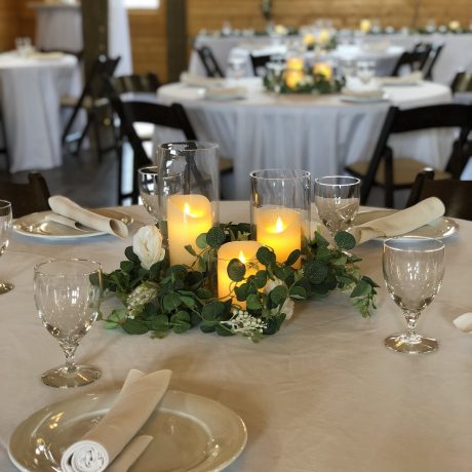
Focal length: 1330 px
depth from camera for the clear glass goblet seen at (68,313)
6.3 feet.
How far are the white dinner plate seen at (59,230) and the clear glass goblet seen at (68,313) from each other?
2.3 feet.
Depth order question: does the centerpiece arrangement seen at (228,254) come after the white dinner plate seen at (59,230) going away from the camera? Reply YES or NO.
NO.
